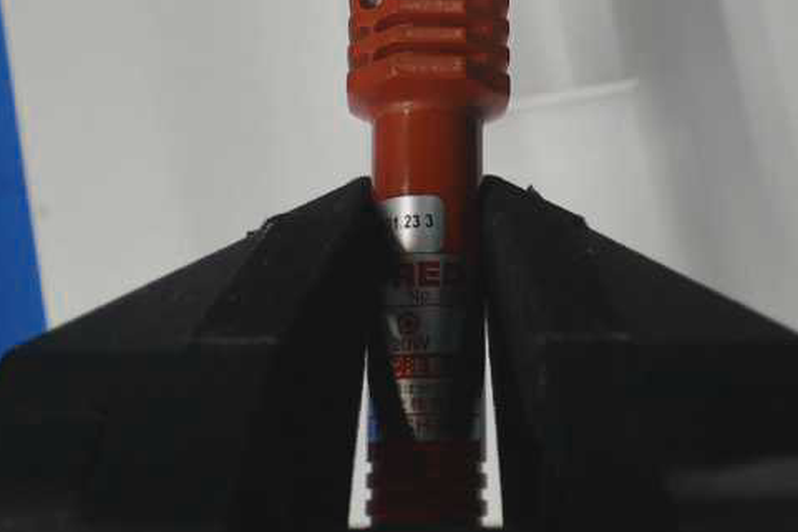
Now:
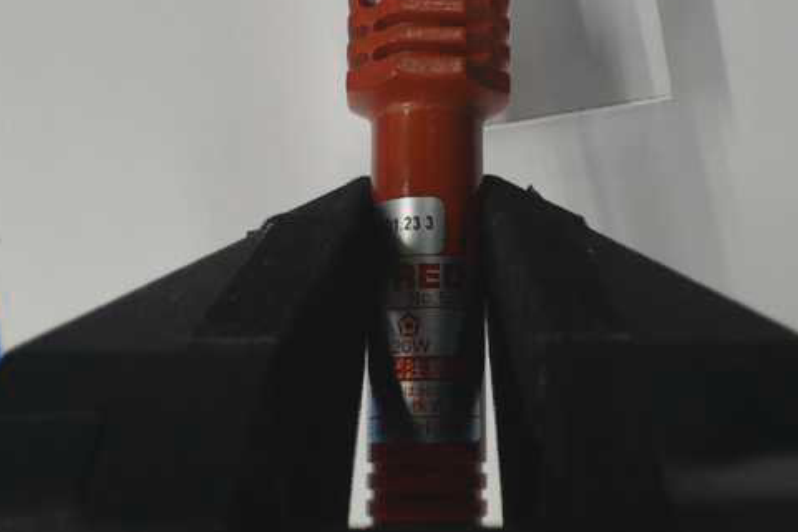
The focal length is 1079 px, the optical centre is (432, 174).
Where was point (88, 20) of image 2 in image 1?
[132, 23]
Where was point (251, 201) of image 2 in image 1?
[273, 178]
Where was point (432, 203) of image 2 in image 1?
moved
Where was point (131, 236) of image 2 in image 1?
[167, 210]
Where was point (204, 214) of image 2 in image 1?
[232, 190]
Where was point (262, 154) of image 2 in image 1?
[284, 137]
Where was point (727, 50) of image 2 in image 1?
[690, 42]
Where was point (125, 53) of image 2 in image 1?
[164, 51]
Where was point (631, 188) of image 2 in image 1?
[608, 162]
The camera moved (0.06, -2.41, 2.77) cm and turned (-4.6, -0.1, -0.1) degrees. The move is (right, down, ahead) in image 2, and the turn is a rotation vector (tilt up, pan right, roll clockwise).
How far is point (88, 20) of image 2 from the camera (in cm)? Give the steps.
Match in image 1: (132, 23)
Lens distortion: small
With the camera's turn undone = (132, 23) rotated by (4.6, 0.1, 0.1) degrees = (130, -67)
Disparity in y = -67 − 20 = -87 px
Pixels from centre = -67 − 174 = -241 px
Depth = (focal length × move down − pixels from centre × move ahead) / disparity = (1079 × (-2.41) − (-241) × 2.77) / (-87) = (-2600.39 − (-667.57)) / (-87) = -1932.82 / (-87) = 22.2 cm
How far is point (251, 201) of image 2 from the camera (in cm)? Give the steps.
Match in image 1: (273, 178)
Lens distortion: small
With the camera's turn undone = (273, 178) rotated by (4.6, 0.1, 0.1) degrees = (275, 91)
Disparity in y = 91 − 201 = -110 px
Pixels from centre = 91 − 174 = -83 px
Depth = (focal length × move down − pixels from centre × move ahead) / disparity = (1079 × (-2.41) − (-83) × 2.77) / (-110) = (-2600.39 − (-229.91)) / (-110) = -2370.48 / (-110) = 21.5 cm
